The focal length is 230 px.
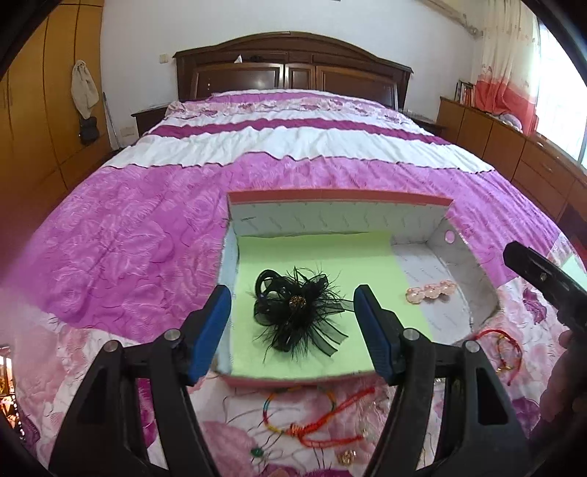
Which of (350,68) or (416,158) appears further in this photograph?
(350,68)

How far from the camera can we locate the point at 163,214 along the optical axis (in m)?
0.278

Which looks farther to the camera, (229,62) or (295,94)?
(229,62)

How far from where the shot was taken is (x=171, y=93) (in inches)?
57.93

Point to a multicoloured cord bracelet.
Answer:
[312, 422]

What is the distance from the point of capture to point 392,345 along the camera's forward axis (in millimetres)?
67

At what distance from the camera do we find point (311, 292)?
0.602 feet

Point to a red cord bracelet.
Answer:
(505, 345)

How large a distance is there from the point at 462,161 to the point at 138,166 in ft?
3.599

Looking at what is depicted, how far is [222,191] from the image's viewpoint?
34.2 centimetres

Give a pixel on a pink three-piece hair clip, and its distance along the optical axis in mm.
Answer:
(431,291), 210 mm

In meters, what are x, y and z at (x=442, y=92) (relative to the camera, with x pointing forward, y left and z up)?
(1.570, -1.562, 1.456)

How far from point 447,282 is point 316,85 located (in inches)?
69.43

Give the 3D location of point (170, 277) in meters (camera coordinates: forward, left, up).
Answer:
(0.222, 0.132, -0.048)

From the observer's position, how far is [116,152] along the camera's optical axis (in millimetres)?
1633

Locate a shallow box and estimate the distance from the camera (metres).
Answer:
(341,200), 0.227 metres

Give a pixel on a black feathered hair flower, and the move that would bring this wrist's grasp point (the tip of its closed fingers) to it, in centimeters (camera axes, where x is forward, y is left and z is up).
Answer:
(294,312), offset (3.8, -0.3, -2.6)

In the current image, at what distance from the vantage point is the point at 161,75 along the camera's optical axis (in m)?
1.342

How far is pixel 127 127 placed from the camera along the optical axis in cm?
156.5

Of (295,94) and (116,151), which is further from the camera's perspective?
(116,151)

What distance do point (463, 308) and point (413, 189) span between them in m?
0.272

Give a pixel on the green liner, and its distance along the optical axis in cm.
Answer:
(330,257), 25.9 cm

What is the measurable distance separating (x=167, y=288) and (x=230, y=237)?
0.295 feet
